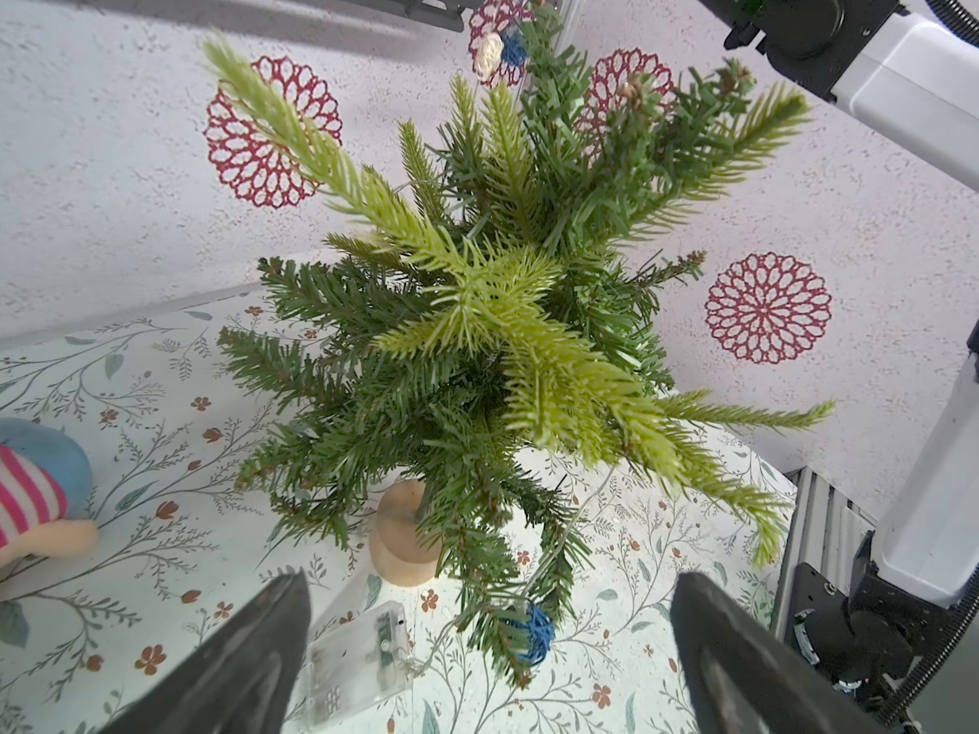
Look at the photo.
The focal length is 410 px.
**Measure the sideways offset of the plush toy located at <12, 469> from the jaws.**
32.3 centimeters to the left

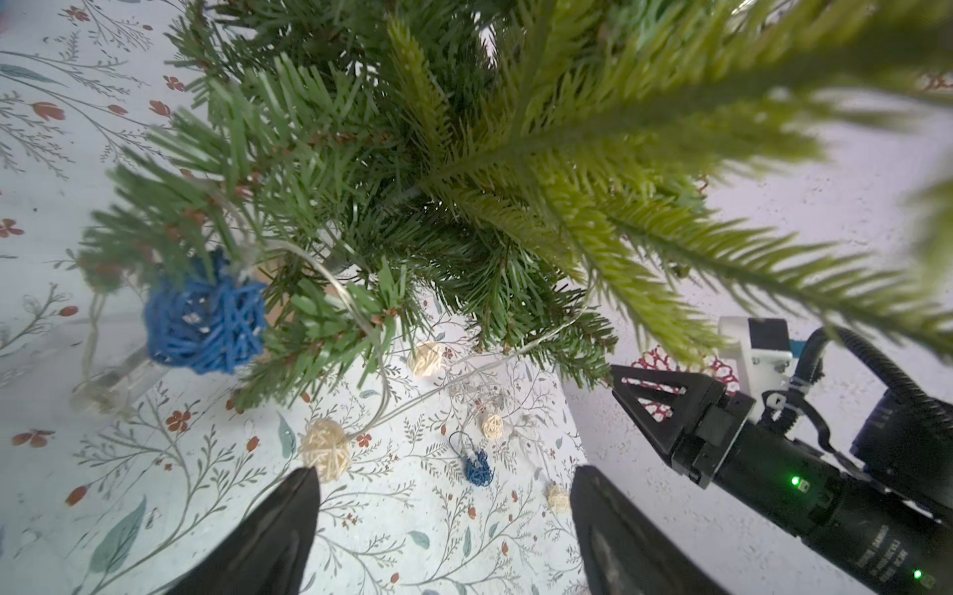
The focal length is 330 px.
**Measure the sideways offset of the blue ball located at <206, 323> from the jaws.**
6.2 centimeters to the left

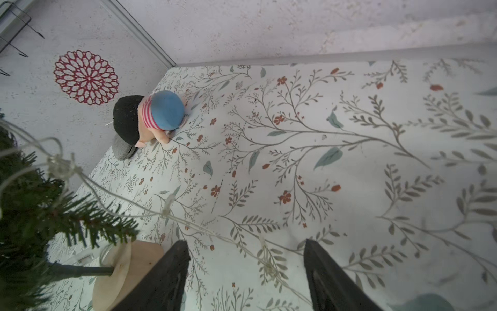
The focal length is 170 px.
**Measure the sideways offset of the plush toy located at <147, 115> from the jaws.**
22.1 centimeters to the left

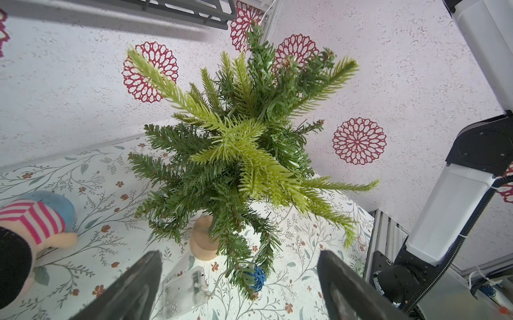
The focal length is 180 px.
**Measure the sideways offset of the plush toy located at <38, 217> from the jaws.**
32.7 centimeters to the left

